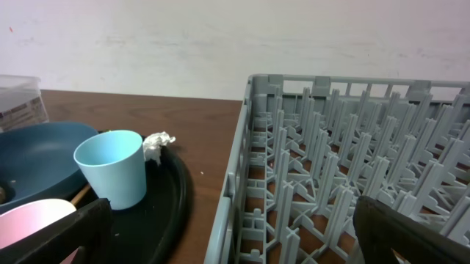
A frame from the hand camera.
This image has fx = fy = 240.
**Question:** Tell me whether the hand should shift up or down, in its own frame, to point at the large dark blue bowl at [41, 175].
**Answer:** down

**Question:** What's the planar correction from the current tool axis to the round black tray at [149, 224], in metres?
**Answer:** left: 0.104; down: 0.155

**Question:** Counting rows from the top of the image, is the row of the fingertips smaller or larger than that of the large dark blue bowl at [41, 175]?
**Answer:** Larger.

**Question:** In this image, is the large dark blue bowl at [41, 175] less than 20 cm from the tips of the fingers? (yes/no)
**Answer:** No.

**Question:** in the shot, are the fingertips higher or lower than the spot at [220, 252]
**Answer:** Higher.

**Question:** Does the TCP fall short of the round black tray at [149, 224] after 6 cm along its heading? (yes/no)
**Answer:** Yes.

